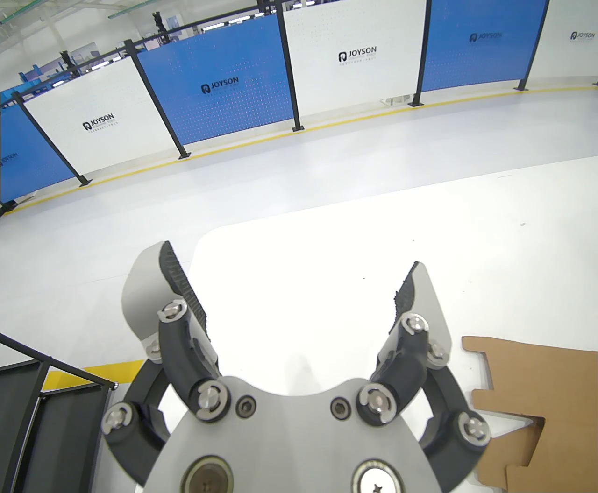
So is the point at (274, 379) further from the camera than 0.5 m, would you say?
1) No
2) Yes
1) No
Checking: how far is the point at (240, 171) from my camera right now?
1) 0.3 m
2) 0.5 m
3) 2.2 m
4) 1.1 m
3) 2.2 m
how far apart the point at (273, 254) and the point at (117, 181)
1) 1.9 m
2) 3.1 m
2) 3.1 m
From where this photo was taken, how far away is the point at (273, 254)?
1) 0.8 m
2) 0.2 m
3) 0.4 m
3) 0.4 m
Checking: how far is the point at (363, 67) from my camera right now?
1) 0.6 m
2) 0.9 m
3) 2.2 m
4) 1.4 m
3) 2.2 m
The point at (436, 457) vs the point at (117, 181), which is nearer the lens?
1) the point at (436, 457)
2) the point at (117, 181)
1) the point at (436, 457)
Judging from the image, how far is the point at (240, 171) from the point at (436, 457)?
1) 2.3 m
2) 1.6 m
1) 2.3 m
